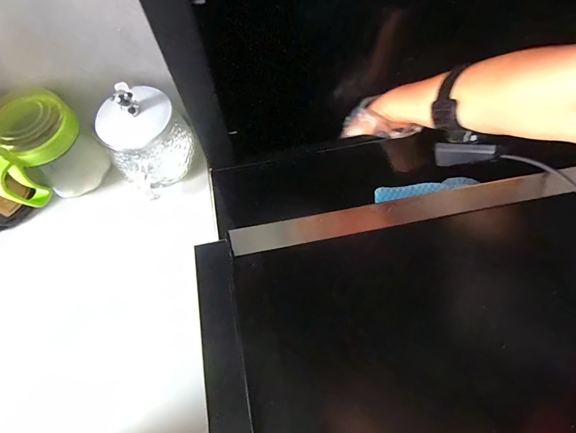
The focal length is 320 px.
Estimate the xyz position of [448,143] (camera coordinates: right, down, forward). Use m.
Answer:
(0.188, -0.086, 0.379)

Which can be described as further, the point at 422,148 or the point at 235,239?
the point at 422,148

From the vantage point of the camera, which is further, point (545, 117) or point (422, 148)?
point (422, 148)

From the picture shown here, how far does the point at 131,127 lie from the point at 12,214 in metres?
0.181

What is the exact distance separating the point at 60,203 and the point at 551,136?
1.767ft

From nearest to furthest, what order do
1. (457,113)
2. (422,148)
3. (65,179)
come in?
(457,113), (65,179), (422,148)

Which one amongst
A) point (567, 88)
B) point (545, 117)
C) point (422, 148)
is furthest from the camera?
point (422, 148)

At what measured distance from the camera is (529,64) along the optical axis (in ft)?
0.894

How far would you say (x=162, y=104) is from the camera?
0.351 m

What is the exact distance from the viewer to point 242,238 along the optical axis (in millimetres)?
298

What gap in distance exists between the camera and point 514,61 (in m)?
0.285

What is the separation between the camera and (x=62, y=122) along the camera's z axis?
0.345m

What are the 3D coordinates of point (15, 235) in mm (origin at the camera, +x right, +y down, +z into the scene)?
(-327, 23, 388)

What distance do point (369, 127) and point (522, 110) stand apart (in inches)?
6.87

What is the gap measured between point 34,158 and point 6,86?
92mm

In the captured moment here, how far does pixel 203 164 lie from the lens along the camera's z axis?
41.2 cm

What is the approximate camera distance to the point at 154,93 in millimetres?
360

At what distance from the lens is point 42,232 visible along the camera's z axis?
39.0 cm

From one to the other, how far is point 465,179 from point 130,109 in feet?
1.217

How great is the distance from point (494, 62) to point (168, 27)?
29.0cm

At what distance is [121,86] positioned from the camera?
35.6 cm

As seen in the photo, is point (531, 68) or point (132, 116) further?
point (132, 116)

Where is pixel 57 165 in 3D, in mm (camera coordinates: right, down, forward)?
(-261, -57, 366)
